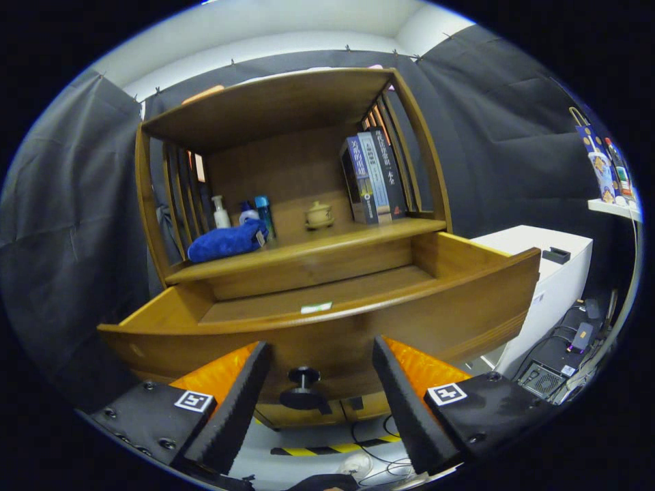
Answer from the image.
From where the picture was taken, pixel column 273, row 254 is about 15.9in away.
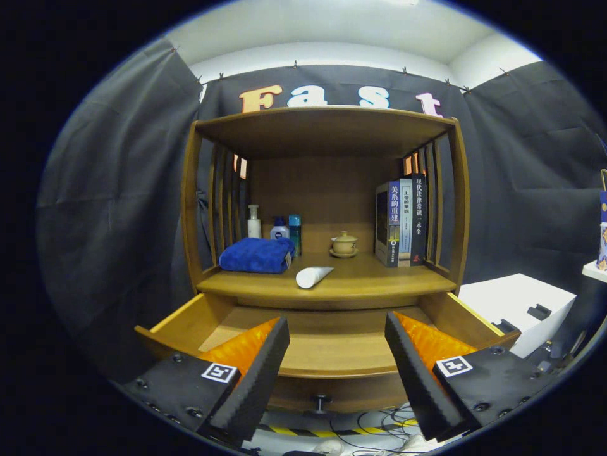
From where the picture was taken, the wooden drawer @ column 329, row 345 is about 14.3in away.
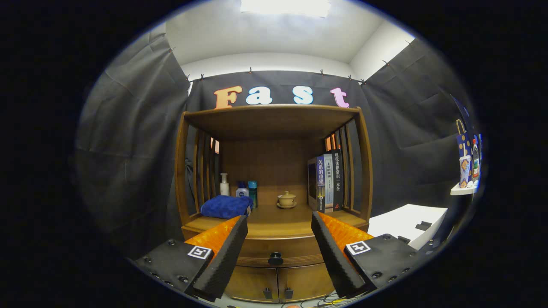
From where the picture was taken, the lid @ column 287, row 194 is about 24.6in away.
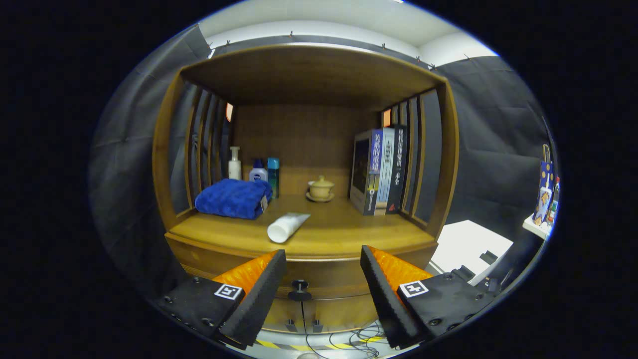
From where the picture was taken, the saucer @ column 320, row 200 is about 20.5in away.
